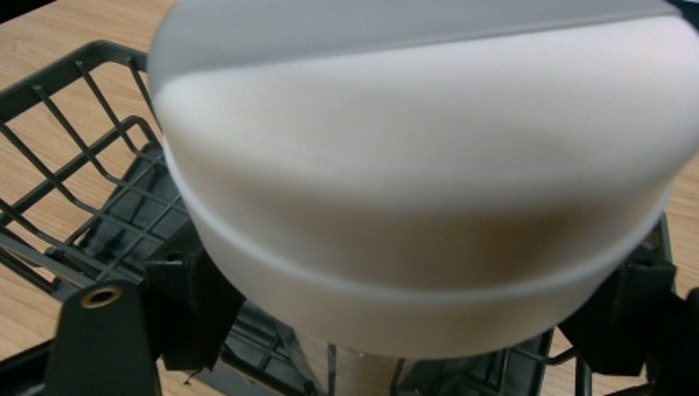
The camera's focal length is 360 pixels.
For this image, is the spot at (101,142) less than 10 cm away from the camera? no
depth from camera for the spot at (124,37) The depth is 36.6 cm.
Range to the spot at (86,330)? I'd estimate 5.6 cm.
